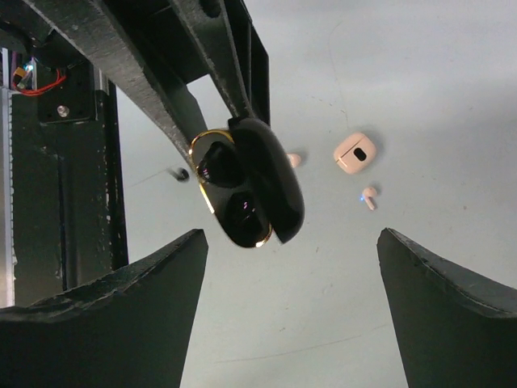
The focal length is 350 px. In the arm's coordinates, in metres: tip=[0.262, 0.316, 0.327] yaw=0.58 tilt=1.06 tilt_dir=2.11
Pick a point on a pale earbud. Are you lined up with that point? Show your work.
Pale earbud: at (370, 191)
Where the gripper would land if it went straight down: (292, 235)
Error right in the image ~ 0.128 m
Error up in the image ~ 0.077 m
Image right, in the arm's axes = (cos(yaw), sin(yaw)) = (cos(0.58), sin(0.58)) = (0.836, 0.548)
Image up, in the arm's axes = (-sin(yaw), cos(yaw)) = (-0.548, 0.836)
Move = error right * image right + error up * image up = 0.128 * (0.836, 0.548) + 0.077 * (-0.548, 0.836) = (0.065, 0.135) m
Goal = tip + move = (0.262, 0.316) + (0.065, 0.135) = (0.327, 0.451) m
Distance to move = sqrt(0.065**2 + 0.135**2) = 0.150 m
Lined up (within 0.02 m)? 0.150 >= 0.02, so no
